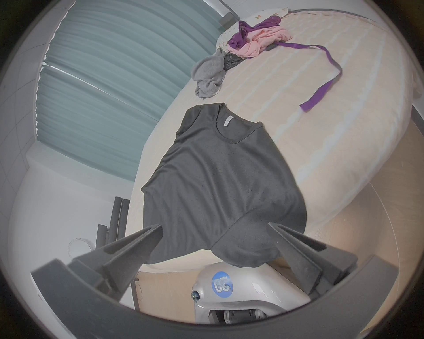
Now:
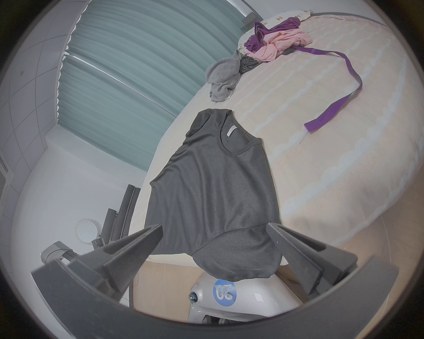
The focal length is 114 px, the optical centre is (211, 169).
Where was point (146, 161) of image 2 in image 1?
[131, 170]
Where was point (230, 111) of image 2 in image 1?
[223, 104]
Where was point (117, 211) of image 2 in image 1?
[108, 226]
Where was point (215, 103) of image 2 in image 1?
[203, 100]
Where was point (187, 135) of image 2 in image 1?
[178, 133]
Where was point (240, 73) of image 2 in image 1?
[224, 69]
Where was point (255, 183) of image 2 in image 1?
[265, 161]
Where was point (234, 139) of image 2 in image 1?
[233, 127]
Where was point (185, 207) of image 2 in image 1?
[191, 202]
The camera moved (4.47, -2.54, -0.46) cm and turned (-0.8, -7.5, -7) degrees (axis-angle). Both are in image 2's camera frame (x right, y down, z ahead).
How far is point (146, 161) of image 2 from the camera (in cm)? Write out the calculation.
Same point in image 1: (131, 170)
Lens distortion: too large to triangulate
Depth by eye: about 239.3 cm
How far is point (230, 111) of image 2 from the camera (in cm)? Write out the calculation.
Same point in image 1: (223, 104)
Lens distortion: too large to triangulate
Depth by eye: about 31.6 cm
